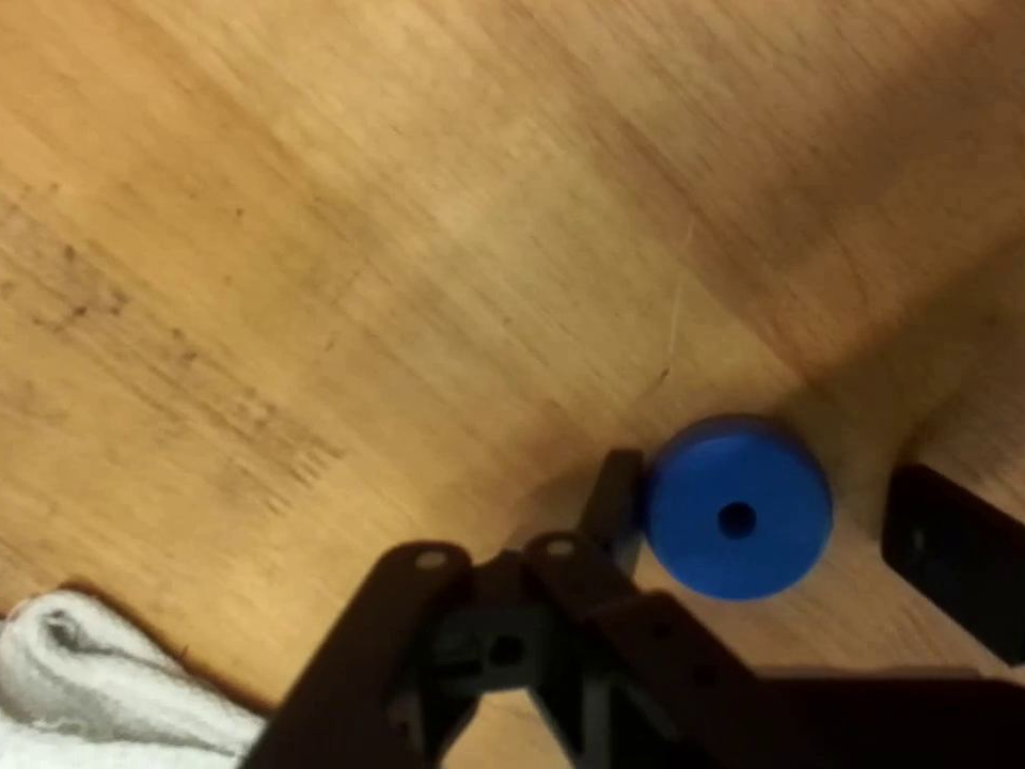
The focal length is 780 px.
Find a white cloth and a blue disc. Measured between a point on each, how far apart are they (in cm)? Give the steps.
White cloth: at (61, 690), depth ≈ 17.6 cm
Blue disc: at (740, 498), depth ≈ 15.0 cm
Offset in the image plane ≈ 15.6 cm
Depth offset = 17.6 − 15.0 = 2.6 cm
Total distance = √(offset in the image plane² + depth offset²) = √(15.6² + 2.6²) = 15.8 cm
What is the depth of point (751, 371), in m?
0.155
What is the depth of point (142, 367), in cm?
16.3
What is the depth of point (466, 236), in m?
0.151
